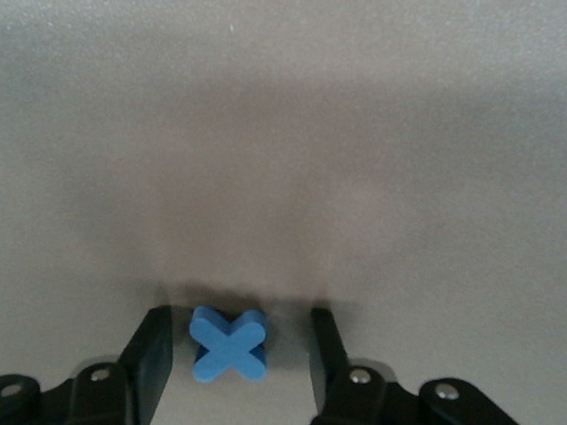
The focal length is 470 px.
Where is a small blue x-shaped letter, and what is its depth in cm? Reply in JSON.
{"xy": [228, 344], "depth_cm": 14.7}
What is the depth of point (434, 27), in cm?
12.5
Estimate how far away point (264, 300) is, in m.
0.151
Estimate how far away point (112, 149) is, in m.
0.140
